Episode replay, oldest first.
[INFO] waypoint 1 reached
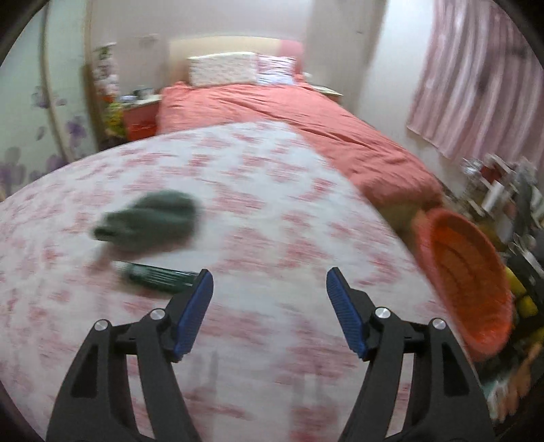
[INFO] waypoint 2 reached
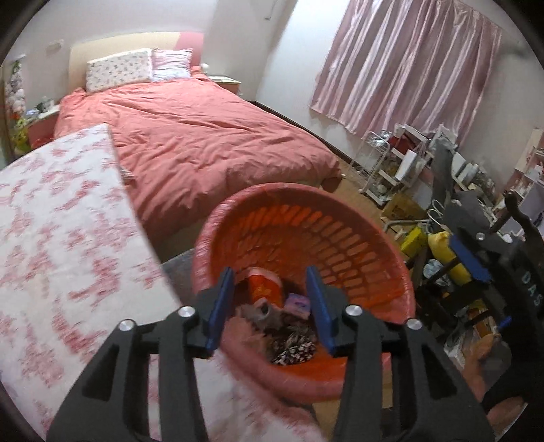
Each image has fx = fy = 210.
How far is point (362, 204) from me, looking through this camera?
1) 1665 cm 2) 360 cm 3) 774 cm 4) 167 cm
4

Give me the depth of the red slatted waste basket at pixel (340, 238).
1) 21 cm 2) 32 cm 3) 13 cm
2

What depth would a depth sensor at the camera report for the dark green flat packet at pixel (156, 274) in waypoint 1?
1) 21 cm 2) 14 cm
2

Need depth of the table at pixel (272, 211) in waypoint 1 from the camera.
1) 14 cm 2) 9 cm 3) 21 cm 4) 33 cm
3

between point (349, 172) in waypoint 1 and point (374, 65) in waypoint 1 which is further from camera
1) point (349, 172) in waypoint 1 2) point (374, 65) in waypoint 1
2

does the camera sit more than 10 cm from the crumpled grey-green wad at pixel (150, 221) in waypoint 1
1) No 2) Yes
2

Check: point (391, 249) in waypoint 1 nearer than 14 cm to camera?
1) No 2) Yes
1

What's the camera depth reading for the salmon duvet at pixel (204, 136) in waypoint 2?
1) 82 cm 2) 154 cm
1

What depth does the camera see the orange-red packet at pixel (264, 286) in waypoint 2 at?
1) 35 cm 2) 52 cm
1

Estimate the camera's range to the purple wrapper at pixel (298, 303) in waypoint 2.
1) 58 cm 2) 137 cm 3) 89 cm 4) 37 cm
4

